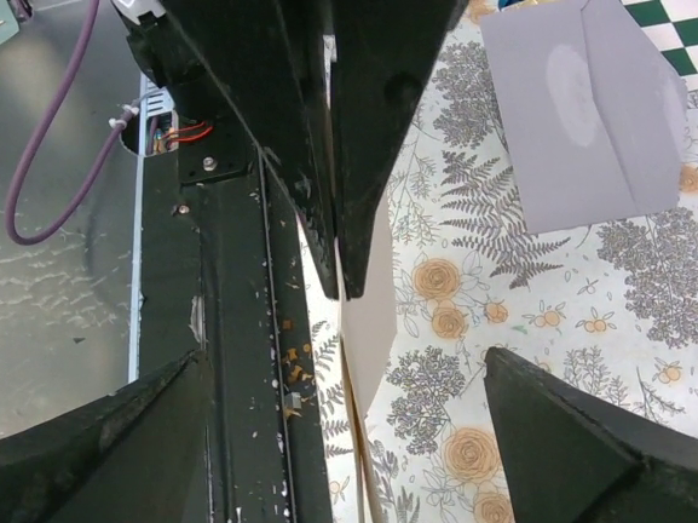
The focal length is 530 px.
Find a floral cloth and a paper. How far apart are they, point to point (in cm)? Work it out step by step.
Floral cloth: pixel (681, 308), depth ≈ 40.9 cm
Paper: pixel (588, 85), depth ≈ 46.9 cm
Gap in the image plane ≈ 20.5 cm
Depth gap = 46.9 − 40.9 = 6.0 cm
Total distance = √(gap in the image plane² + depth gap²) = √(20.5² + 6.0²) = 21.4 cm
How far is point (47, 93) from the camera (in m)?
0.62
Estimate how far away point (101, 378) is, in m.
0.45
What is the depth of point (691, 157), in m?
0.46
